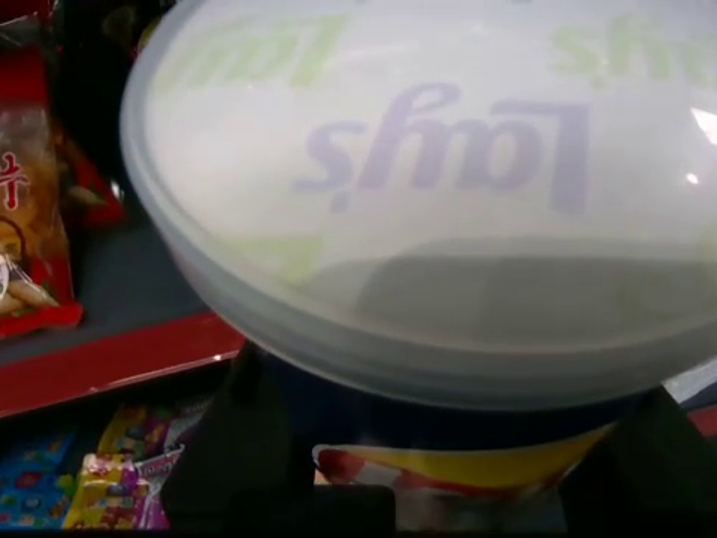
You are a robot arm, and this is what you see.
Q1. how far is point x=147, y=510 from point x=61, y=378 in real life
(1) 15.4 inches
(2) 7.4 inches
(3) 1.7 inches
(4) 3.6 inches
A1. 1

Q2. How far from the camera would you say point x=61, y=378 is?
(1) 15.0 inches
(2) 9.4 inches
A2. 1

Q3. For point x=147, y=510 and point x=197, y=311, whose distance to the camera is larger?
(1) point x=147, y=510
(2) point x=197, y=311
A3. 1

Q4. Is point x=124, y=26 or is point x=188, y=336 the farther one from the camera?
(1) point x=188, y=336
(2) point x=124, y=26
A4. 2

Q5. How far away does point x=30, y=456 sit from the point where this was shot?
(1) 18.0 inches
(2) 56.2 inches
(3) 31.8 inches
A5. 3

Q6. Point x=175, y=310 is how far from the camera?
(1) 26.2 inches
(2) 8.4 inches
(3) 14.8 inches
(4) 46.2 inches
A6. 3

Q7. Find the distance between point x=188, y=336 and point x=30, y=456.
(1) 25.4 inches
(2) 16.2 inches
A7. 1

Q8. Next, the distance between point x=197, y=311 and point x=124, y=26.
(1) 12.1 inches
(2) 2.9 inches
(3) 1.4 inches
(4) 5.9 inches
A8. 1

